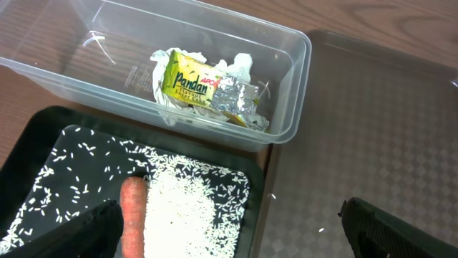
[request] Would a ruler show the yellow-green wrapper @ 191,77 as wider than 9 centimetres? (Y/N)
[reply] N
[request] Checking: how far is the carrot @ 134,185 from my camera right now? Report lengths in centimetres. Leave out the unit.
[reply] 25.6
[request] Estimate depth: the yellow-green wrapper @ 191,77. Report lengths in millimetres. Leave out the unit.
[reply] 279
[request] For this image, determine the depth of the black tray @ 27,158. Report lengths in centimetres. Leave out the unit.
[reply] 25.9
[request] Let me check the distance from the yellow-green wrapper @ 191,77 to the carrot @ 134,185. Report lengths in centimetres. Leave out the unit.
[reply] 13.9
